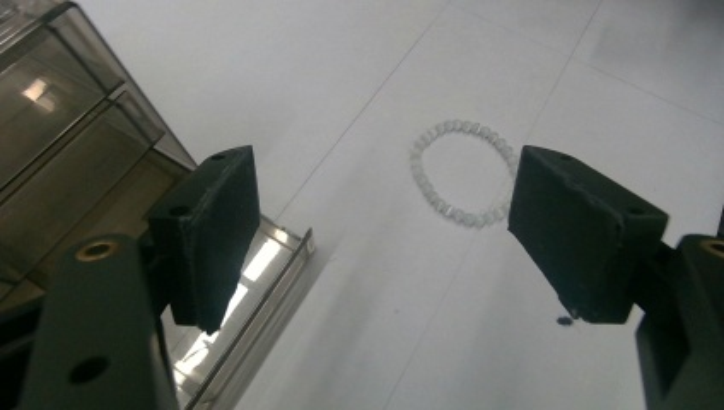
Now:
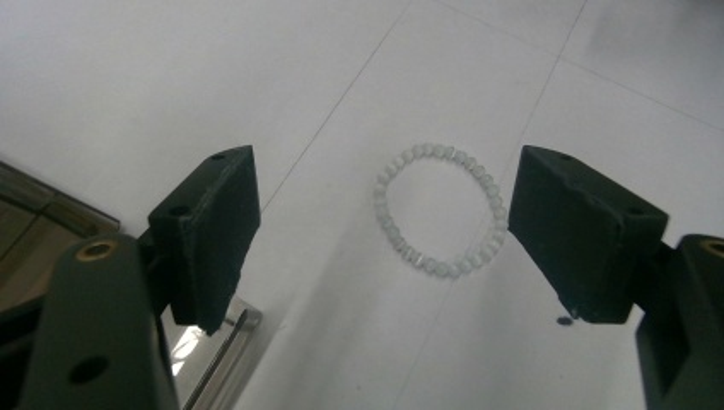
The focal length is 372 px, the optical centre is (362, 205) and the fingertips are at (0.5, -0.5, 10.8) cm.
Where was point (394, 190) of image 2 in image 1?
[429, 155]
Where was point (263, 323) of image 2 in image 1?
[316, 255]
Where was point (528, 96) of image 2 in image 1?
[543, 87]
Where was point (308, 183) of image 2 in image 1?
[355, 147]
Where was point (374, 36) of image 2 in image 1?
[412, 36]
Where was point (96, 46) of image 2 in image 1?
[180, 36]
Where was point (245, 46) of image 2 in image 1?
[302, 40]
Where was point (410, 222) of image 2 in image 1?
[442, 181]
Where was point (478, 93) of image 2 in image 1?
[500, 82]
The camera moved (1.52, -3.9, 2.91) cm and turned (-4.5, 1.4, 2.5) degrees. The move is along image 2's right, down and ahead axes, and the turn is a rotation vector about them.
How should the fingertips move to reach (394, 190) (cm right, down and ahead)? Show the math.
Match in image 1: (429, 155)
Lens distortion: small
Without the rotation = (429, 155) rotated by (4.5, -1.4, -2.5) degrees = (418, 122)
Parallax in y = 122 - 190 = -68 px
Pixels from centre = 122 - 205 = -83 px
Depth = (focal length × move down - pixels from centre × move ahead) / parallax = (372 × (-3.9) - (-83) × 2.91) / (-68) = (-1450.8 - (-241.53)) / (-68) = -1209.27 / (-68) = 17.8 cm
Right of the camera = (x - centre x) × depth / focal length = (394 - 362) × 17.8 / 372 = 1.5 cm
Down from the camera = (y - centre y) × depth / focal length = (190 - 205) × 17.8 / 372 = -0.7 cm
Offset = (right, down, depth) - fingertips = (1.5, -0.7, 17.8) - (0.5, -0.5, 10.8) = (1.0, -0.2, 7.0) cm
Between the fingers? no
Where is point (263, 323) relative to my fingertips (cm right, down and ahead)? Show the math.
Match in image 1: (316, 255)
Lens distortion: small
Without the rotation = (316, 255) rotated by (4.5, -1.4, -2.5) degrees = (309, 228)
Parallax in y = 228 - 323 = -95 px
Pixels from centre = 228 - 205 = 23 px
Depth = (focal length × move down - pixels from centre × move ahead) / parallax = (372 × (-3.9) - 23 × 2.91) / (-95) = (-1450.8 - 66.93) / (-95) = -1517.73 / (-95) = 16.0 cm
Right of the camera = (x - centre x) × depth / focal length = (263 - 362) × 16.0 / 372 = -4.3 cm
Down from the camera = (y - centre y) × depth / focal length = (323 - 205) × 16.0 / 372 = 5.1 cm
Offset = (right, down, depth) - fingertips = (-4.3, 5.1, 16.0) - (0.5, -0.5, 10.8) = (-4.8, 5.6, 5.2) cm
Between the fingers? no
